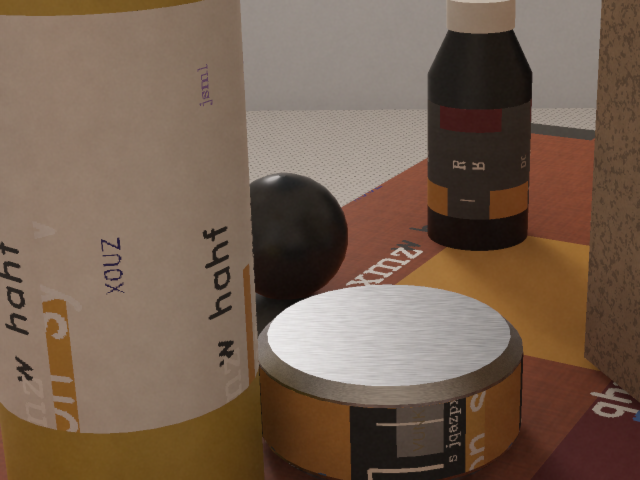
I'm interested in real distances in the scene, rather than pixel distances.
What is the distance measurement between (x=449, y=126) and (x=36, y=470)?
0.878ft

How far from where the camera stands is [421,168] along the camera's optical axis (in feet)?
2.212

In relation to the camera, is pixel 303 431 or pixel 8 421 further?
pixel 303 431

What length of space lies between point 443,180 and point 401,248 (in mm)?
37

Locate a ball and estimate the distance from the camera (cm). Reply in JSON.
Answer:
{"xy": [295, 235], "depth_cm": 47.8}

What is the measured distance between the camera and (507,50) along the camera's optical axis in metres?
0.531

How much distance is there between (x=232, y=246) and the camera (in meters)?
0.329

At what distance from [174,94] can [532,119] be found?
3656 mm

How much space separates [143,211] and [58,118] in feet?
0.101

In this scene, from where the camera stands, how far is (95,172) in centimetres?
30.0

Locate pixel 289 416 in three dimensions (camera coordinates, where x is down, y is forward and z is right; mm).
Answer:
(53, 370, -9)

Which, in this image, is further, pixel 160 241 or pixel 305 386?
pixel 305 386

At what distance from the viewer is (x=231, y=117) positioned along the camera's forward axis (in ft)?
1.047

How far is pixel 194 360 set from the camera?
1.069 ft

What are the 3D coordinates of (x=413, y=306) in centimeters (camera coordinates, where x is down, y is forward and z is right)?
(2.2, 41.0, 3.1)

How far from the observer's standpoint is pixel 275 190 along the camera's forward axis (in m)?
0.485

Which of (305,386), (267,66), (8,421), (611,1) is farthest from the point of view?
(267,66)

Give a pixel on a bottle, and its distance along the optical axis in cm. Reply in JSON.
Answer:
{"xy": [479, 130], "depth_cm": 53.4}

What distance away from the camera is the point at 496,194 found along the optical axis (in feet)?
1.787
